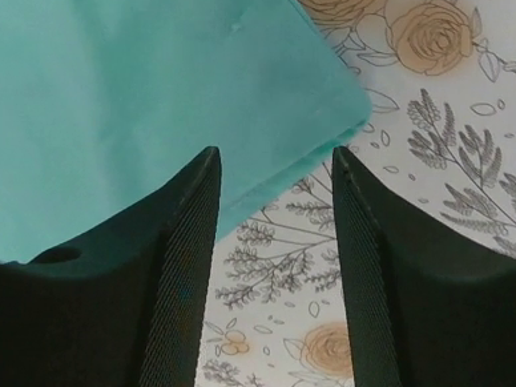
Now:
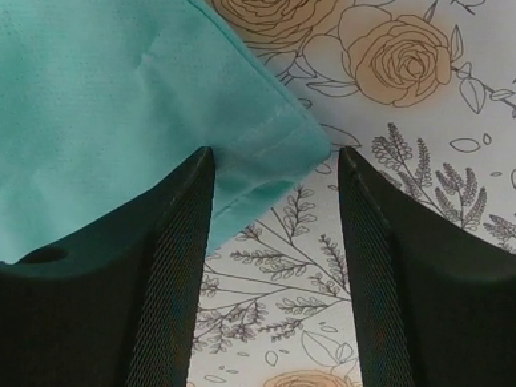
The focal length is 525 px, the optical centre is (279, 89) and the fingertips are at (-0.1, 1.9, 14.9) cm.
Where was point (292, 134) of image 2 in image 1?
[344, 96]
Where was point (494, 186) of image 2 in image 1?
[507, 147]
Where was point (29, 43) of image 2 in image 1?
[147, 13]
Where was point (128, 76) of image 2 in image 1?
[219, 43]
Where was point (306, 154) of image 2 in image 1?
[354, 115]
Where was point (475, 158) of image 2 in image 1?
[491, 121]
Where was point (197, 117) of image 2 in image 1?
[269, 80]
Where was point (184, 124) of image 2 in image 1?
[259, 85]
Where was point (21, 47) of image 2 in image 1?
[140, 16]
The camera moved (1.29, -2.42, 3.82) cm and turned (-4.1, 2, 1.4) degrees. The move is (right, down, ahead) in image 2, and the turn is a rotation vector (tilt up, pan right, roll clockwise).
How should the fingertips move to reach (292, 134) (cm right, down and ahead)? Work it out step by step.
Same point in image 1: (344, 96)
Lens distortion: small
Without the rotation = (344, 96) rotated by (4.1, -2, -1.4) degrees = (325, 57)
Disparity in y = 57 − 134 = -77 px
Pixels from centre = 57 − 89 = -32 px
Depth = (focal length × move down − pixels from centre × move ahead) / disparity = (525 × (-2.42) − (-32) × 3.82) / (-77) = (-1270.5 − (-122.24)) / (-77) = -1148.26 / (-77) = 14.9 cm
Right of the camera = (x − centre x) × depth / focal length = (292 − 279) × 14.9 / 525 = 0.4 cm
Down from the camera = (y − centre y) × depth / focal length = (134 − 89) × 14.9 / 525 = 1.3 cm
Offset = (right, down, depth) − fingertips = (0.4, 1.3, 14.9) − (-0.1, 1.9, 14.9) = (0.5, -0.6, 0.0) cm
Between the fingers? yes
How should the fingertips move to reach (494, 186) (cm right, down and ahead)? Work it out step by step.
Same point in image 1: (507, 147)
Lens distortion: small
Without the rotation = (507, 147) rotated by (4.1, -2, -1.4) degrees = (485, 103)
Disparity in y = 103 − 186 = -83 px
Pixels from centre = 103 − 89 = 14 px
Depth = (focal length × move down − pixels from centre × move ahead) / disparity = (525 × (-2.42) − 14 × 3.82) / (-83) = (-1270.5 − 53.48) / (-83) = -1323.98 / (-83) = 16.0 cm
Right of the camera = (x − centre x) × depth / focal length = (494 − 279) × 16.0 / 525 = 6.6 cm
Down from the camera = (y − centre y) × depth / focal length = (186 − 89) × 16.0 / 525 = 3.0 cm
Offset = (right, down, depth) − fingertips = (6.6, 3.0, 16.0) − (-0.1, 1.9, 14.9) = (6.7, 1.1, 1.1) cm
Between the fingers? no
